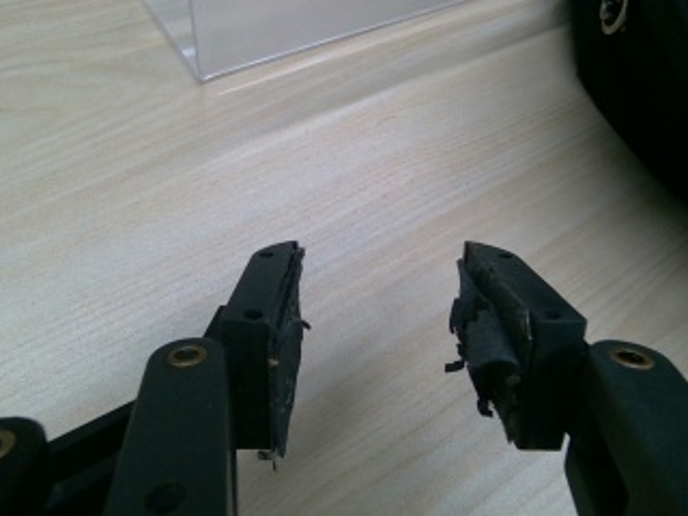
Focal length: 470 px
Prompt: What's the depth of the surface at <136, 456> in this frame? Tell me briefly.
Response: Relative to the camera, the surface at <136, 456> sits at a depth of 5.2 cm.

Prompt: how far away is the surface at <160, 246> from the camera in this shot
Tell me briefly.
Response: The distance between the lens and the surface at <160, 246> is 14.6 cm.

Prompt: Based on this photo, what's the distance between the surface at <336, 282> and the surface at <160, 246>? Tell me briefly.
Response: The distance separating the surface at <336, 282> and the surface at <160, 246> is roughly 5.6 cm.

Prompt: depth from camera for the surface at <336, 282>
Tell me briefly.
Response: Along the camera's viewing axis, the surface at <336, 282> is 14.9 cm out.

